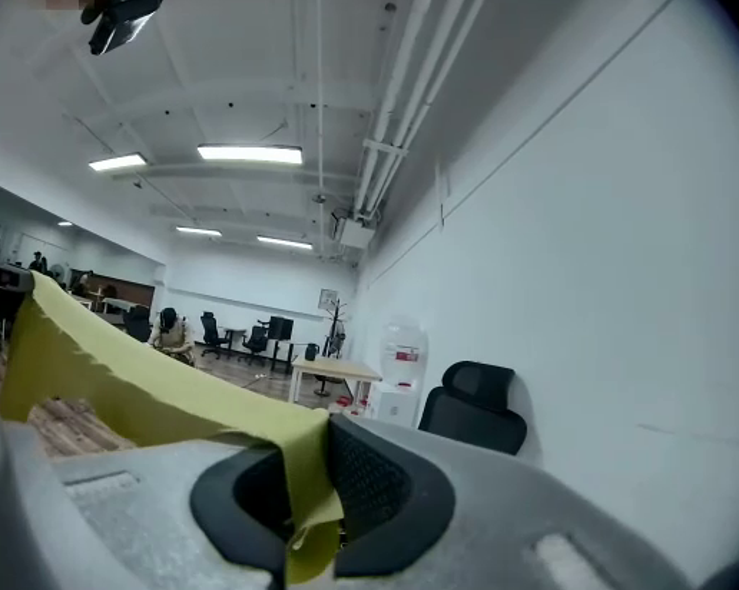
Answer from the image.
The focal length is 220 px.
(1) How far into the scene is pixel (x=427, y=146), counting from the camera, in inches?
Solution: The camera is 81.6 in from pixel (x=427, y=146).
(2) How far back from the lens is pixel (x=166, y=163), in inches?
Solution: Around 96.8 in.
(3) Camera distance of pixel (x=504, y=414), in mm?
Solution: 669 mm, roughly.
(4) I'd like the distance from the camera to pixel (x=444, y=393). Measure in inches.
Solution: Roughly 37.4 in from the viewpoint.
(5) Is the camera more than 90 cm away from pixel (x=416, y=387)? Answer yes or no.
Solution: Yes
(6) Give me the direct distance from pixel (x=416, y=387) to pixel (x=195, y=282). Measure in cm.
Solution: Around 579.7 cm, point to point.
